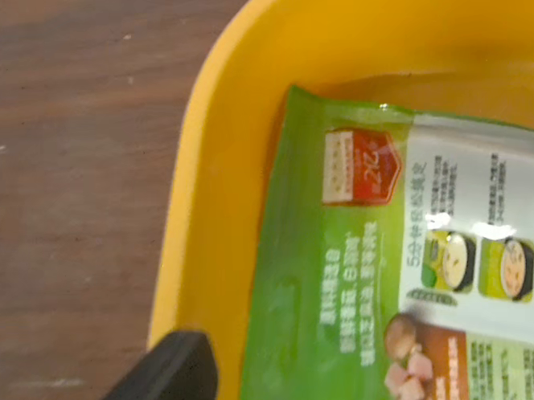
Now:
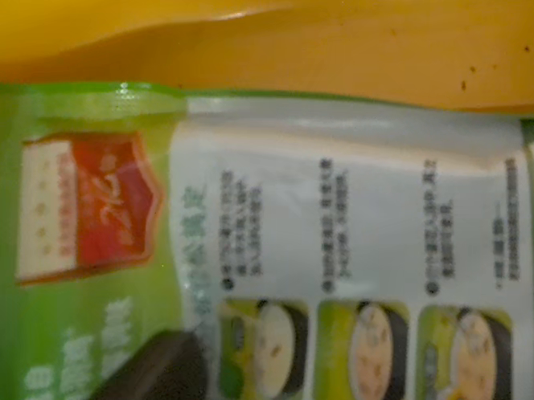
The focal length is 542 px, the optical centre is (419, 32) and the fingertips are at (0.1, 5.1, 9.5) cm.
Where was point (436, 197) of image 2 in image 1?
out of view
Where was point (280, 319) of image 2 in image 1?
[459, 244]
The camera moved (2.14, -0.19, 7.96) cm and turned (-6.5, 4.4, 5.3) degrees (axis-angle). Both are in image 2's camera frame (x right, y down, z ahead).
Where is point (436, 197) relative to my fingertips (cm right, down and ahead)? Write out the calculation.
Same point in image 1: out of view, so can't triangulate
Estimated depth ≈ 9.6 cm
Right of the camera ≈ 0.3 cm
Down from the camera ≈ 2.7 cm
Offset = (right, down, depth) - fingertips = (0.3, 2.7, 9.6) - (0.1, 5.1, 9.5) = (0.2, -2.4, 0.1) cm
Between the fingers? no
